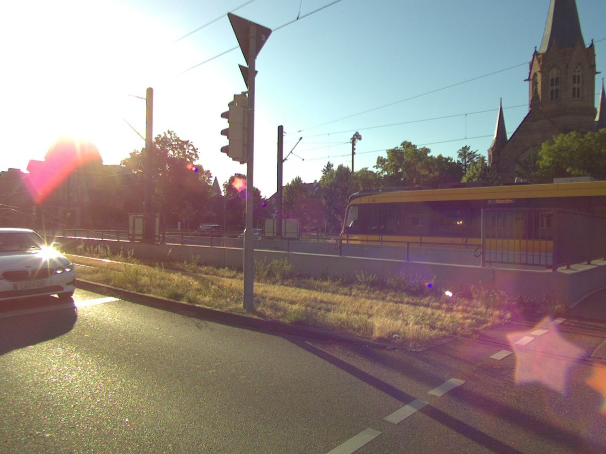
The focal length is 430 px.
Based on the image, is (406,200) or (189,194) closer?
(406,200)

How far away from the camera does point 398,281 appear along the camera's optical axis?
9.33 m

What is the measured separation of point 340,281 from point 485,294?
3.73 metres

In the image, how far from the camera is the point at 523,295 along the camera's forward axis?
7832mm

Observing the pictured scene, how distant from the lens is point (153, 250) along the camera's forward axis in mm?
17965

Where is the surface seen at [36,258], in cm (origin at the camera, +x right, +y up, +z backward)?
(-516, -60, -830)

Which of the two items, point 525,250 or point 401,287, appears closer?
point 401,287

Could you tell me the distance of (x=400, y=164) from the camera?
254 feet

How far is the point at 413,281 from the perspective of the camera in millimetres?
9077

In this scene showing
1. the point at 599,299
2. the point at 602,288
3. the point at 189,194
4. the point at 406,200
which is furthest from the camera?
the point at 189,194

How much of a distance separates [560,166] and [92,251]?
56255 mm

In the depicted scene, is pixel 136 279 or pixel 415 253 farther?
pixel 415 253

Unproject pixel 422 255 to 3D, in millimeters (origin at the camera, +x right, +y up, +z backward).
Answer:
(5081, -1186, -17980)

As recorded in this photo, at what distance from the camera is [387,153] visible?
3127 inches

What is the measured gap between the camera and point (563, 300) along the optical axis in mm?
7362

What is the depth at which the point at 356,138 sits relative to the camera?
49.5m

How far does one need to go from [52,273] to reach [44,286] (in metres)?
0.38

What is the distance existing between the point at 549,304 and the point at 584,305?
60 centimetres

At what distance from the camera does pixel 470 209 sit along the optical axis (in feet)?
58.9

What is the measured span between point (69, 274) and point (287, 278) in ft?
17.0

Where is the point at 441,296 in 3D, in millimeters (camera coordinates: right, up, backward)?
(2809, -1362, -8576)

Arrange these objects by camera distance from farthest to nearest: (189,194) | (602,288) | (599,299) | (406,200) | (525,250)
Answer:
(189,194) → (406,200) → (525,250) → (602,288) → (599,299)

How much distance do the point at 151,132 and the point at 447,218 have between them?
534 inches
